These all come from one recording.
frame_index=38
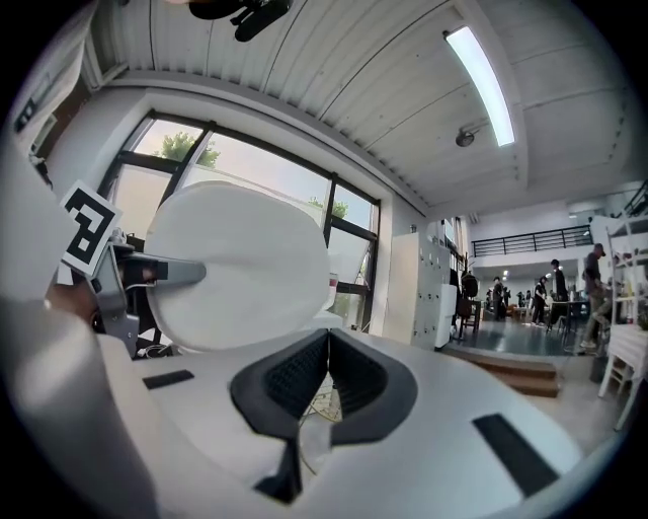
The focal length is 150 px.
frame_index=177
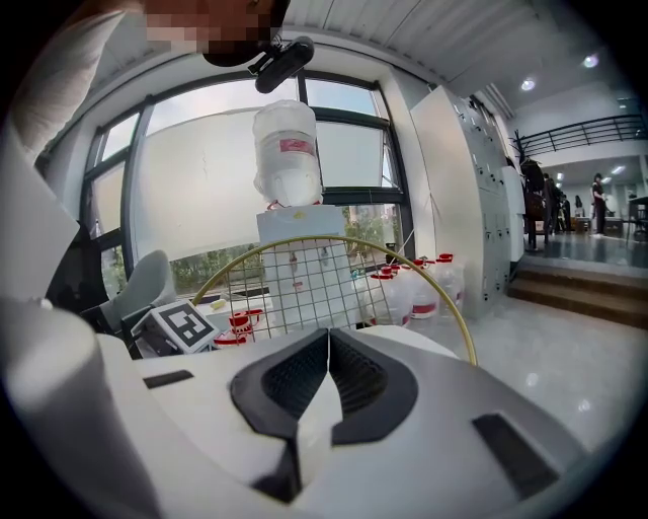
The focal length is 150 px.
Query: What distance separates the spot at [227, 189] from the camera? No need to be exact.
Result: 103 cm.
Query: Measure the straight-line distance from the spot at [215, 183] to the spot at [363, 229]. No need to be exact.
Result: 141 cm.
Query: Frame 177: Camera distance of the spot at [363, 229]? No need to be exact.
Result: 153 cm.
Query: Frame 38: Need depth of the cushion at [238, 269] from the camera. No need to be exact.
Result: 23 cm.
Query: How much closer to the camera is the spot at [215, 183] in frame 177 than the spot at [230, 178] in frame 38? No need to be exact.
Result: 41 cm.
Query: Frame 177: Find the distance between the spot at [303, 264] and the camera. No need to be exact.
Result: 51 cm.
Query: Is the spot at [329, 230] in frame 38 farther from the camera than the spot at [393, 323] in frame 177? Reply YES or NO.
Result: YES.
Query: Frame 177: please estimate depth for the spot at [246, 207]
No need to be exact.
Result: 109 cm.
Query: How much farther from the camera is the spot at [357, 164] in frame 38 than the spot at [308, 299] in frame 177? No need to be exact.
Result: 135 cm.
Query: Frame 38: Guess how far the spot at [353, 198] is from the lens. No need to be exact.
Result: 232 cm.
